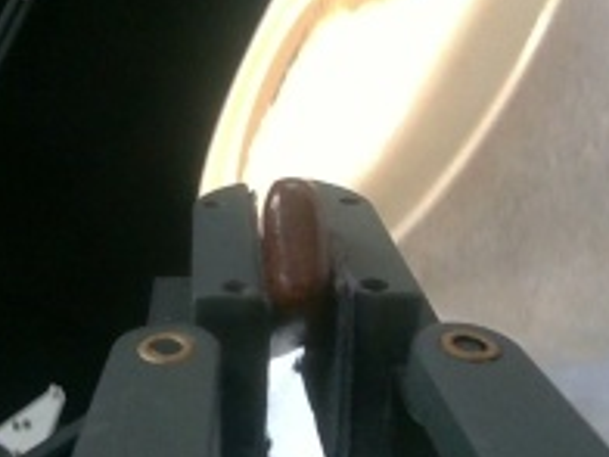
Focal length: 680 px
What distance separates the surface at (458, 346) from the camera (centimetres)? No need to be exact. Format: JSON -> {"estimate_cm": 8}
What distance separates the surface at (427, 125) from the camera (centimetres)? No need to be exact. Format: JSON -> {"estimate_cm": 17}
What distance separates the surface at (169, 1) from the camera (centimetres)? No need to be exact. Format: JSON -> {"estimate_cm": 133}
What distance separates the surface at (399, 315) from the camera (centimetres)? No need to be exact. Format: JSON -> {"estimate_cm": 8}
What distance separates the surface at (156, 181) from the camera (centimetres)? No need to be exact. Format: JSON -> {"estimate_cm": 128}
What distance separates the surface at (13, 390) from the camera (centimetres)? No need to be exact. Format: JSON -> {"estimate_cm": 112}
